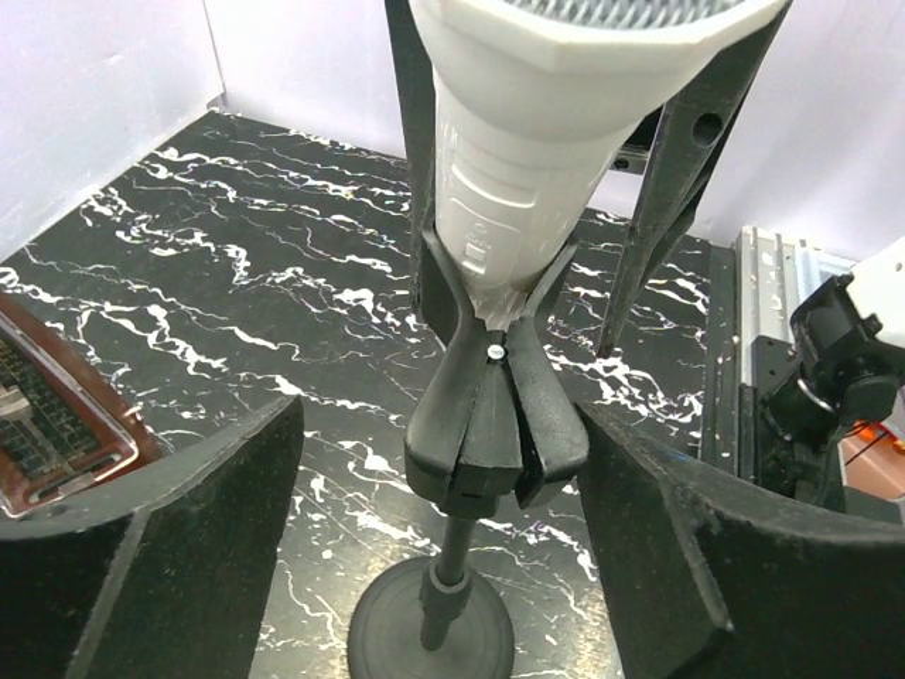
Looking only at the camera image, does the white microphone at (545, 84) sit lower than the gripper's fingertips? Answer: no
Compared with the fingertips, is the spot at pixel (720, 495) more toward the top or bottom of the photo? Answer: bottom
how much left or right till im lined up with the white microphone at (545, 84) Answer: 0.7 in right
